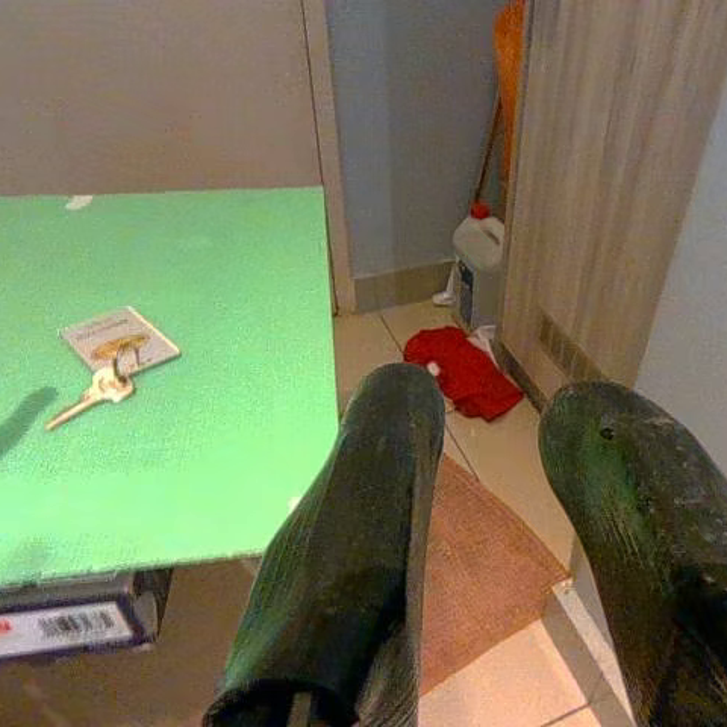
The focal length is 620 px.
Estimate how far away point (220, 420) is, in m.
0.349
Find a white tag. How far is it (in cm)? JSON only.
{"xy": [50, 629], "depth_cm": 27.6}
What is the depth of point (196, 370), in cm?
38.4
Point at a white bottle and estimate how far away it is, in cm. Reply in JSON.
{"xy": [477, 238], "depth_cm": 115.7}
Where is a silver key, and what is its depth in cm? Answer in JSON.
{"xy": [111, 386], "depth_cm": 36.8}
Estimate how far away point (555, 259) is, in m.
0.906
